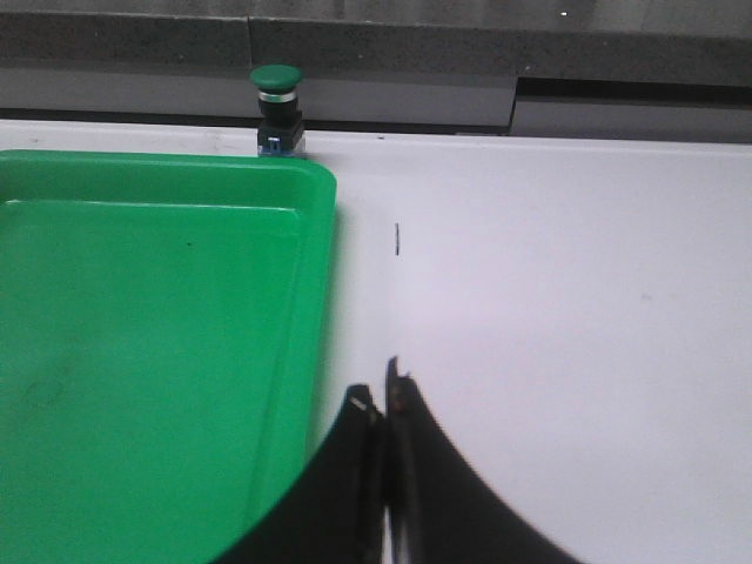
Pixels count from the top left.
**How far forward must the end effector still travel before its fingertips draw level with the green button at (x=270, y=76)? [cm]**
34.4 centimeters in the pointing direction.

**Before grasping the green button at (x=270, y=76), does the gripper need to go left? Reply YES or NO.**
YES

